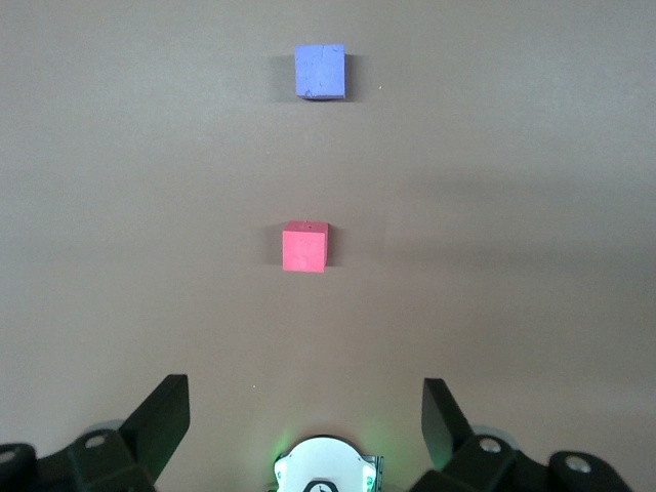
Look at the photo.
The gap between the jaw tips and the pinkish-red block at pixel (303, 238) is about 401 mm.
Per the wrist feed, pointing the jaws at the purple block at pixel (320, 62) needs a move up.
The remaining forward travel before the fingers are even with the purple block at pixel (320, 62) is 349 mm.
